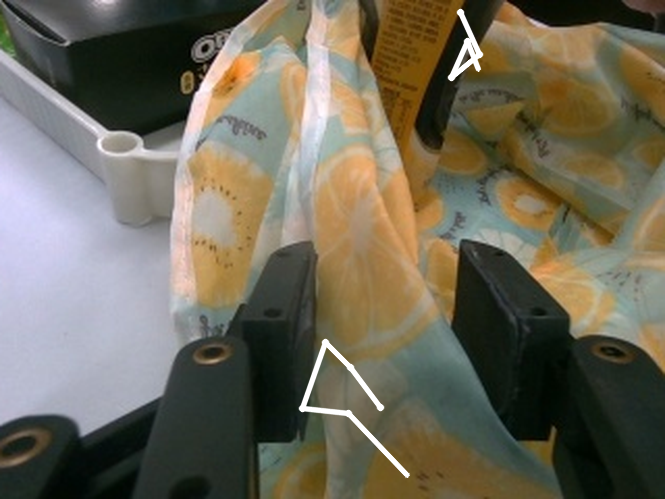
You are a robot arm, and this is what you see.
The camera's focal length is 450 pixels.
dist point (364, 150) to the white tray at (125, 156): 11 centimeters
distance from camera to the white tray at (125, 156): 17 centimeters
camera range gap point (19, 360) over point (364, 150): 5 centimeters
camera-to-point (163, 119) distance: 24 centimeters
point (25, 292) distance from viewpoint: 17 centimeters
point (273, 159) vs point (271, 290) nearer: Point (271, 290)
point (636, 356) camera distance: 7 centimeters
